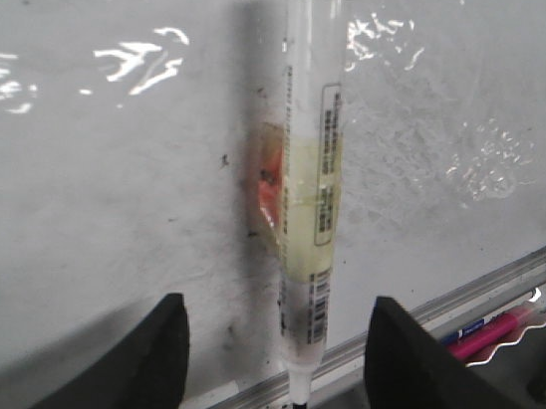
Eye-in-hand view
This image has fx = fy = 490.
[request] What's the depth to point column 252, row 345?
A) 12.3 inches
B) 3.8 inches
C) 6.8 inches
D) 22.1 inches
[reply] C) 6.8 inches
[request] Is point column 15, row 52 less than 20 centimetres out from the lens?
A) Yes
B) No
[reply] A) Yes
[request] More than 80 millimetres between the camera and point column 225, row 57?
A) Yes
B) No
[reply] A) Yes
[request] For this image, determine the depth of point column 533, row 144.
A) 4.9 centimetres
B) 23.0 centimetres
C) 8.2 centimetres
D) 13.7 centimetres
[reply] B) 23.0 centimetres
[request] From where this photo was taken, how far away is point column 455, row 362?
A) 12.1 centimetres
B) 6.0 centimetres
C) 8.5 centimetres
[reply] C) 8.5 centimetres
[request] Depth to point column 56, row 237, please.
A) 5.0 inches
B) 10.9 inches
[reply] A) 5.0 inches
